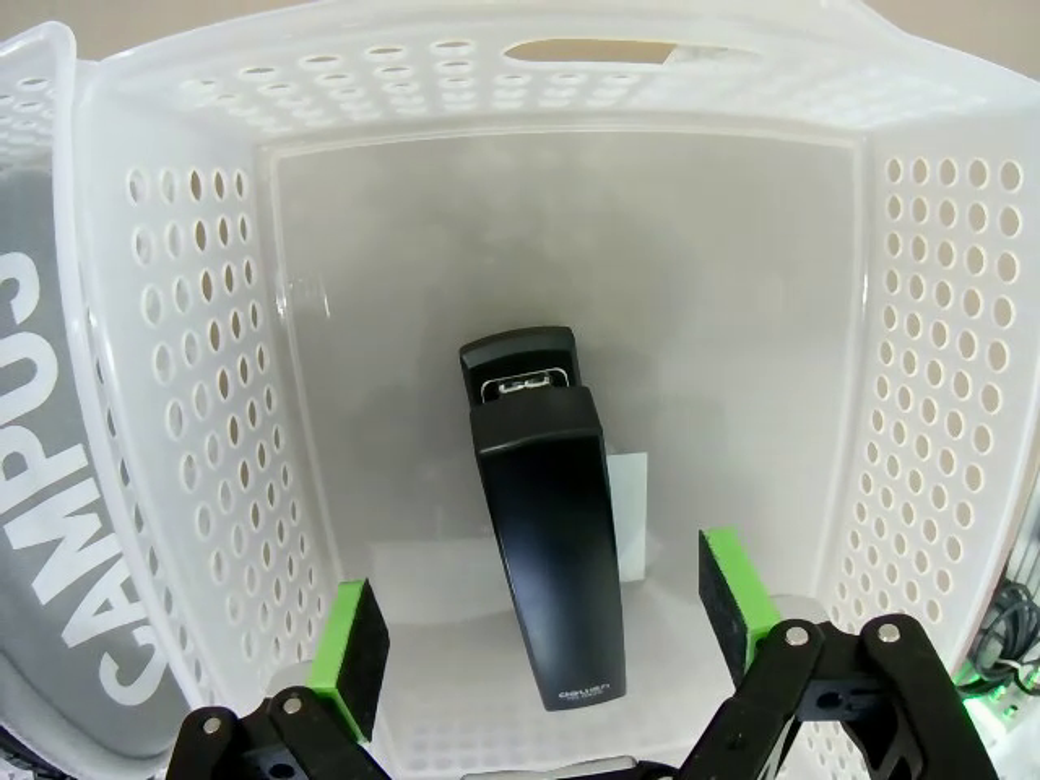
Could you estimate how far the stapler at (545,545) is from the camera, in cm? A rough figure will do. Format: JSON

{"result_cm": 14}

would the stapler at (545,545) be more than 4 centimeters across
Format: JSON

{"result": false}

